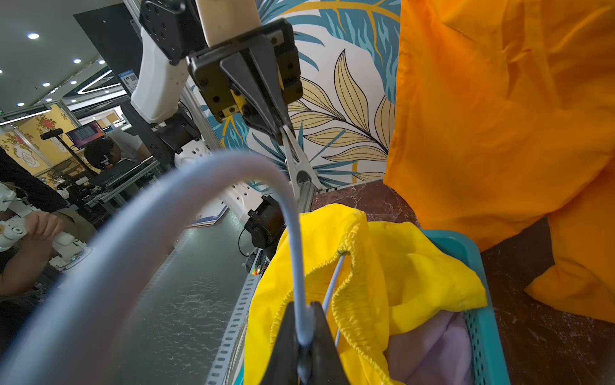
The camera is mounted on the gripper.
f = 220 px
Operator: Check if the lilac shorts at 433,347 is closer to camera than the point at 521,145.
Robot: Yes.
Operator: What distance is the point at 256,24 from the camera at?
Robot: It's roughly 19 cm from the lens.
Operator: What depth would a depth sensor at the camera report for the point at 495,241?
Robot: 34 cm, roughly.
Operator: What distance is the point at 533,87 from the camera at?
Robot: Approximately 26 cm.
